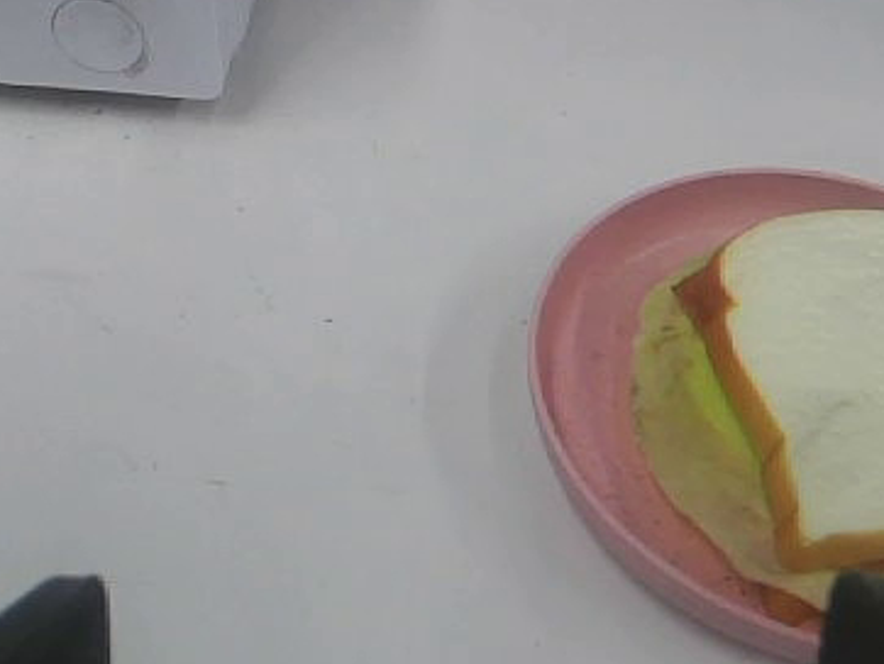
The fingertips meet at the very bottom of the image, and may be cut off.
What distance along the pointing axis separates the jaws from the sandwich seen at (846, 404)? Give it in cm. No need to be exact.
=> 25 cm
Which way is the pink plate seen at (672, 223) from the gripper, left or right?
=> right
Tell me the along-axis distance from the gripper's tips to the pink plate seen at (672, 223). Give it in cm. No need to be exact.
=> 36 cm
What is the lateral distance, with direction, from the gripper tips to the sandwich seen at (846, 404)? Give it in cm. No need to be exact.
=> 12 cm right
